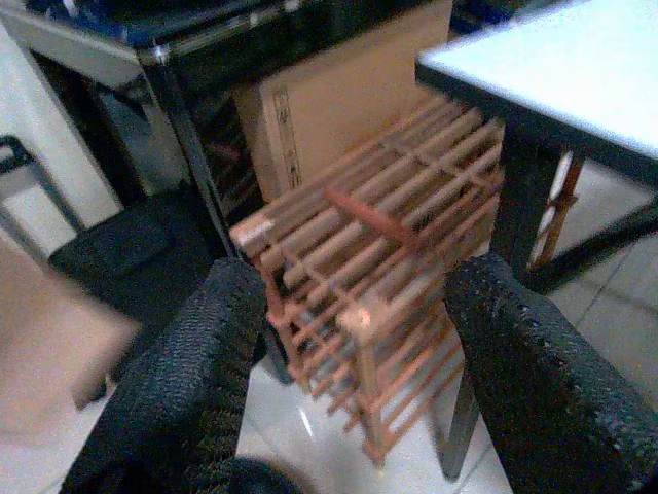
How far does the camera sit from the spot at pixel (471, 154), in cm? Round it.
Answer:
64 cm
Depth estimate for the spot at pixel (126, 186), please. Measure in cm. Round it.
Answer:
111 cm
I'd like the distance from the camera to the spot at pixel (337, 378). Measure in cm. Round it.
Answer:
59 cm
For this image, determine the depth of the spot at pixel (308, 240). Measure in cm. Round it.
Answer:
53 cm
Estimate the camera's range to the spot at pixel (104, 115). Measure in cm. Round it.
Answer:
101 cm
